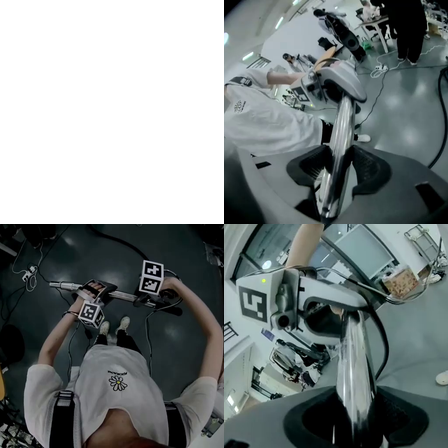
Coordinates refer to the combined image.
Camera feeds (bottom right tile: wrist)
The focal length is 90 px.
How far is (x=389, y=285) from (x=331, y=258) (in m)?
1.557

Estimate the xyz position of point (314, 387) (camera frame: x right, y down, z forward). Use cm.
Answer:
(-66.9, 147.0, 259.0)

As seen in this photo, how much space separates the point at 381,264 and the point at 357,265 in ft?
2.183

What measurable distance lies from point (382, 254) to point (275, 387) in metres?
5.707

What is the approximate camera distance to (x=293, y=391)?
11.015 ft

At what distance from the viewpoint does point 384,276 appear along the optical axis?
205.6 centimetres

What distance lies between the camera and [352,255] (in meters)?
1.965

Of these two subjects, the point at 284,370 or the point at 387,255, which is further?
the point at 284,370

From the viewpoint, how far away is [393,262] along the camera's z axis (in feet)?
6.369

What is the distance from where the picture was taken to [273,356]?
109.91 inches

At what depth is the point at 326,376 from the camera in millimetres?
2430

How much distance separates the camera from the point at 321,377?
8.570 ft

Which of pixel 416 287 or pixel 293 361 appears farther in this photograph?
pixel 293 361

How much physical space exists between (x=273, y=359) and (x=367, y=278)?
11.632 ft

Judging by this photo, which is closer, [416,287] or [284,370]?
[416,287]

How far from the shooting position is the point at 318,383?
8.222 feet

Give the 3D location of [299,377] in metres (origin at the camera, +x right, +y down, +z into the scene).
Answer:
(-1.347, 1.463, 3.226)
